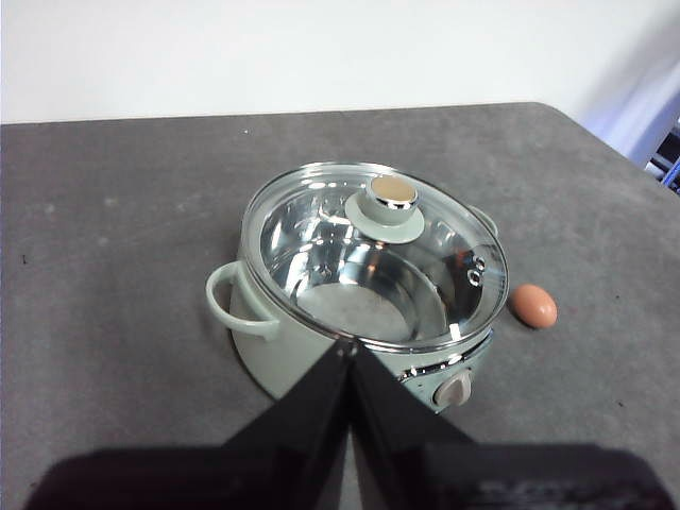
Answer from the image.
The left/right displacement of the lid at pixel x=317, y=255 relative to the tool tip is three centimetres to the left.
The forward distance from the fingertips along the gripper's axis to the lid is thirty-seven centimetres.
